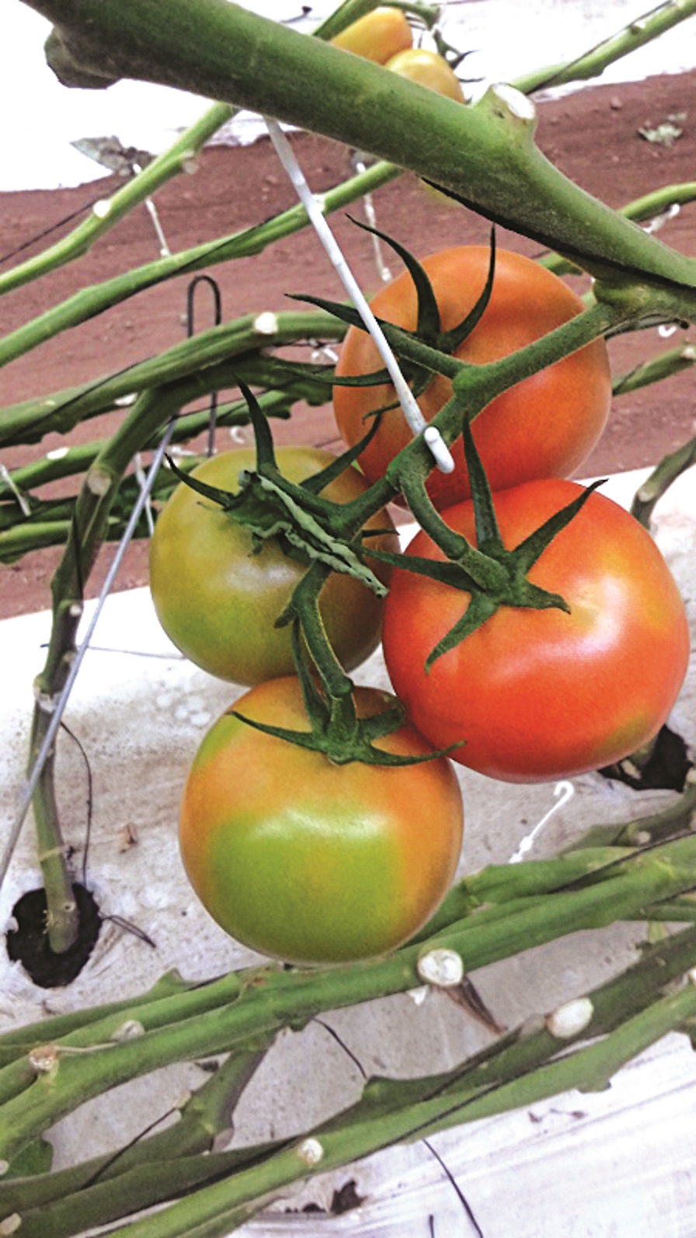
To fit around the yellow-green tomato @ (316, 835), the fingers should spread 8 centimeters.
The z-distance from the camera to the orange tomato @ (375, 35) is 77 centimeters.
From the image, the width of the ripe red tomato @ (545, 653) is estimated at 8 centimeters.
Along its longest axis, the white string @ (360, 301) measures 10 centimeters.
The true width of the tomato cluster @ (460, 697) is 14 centimeters.
From where the picture was taken, the white string @ (360, 301) is about 35 centimeters away.
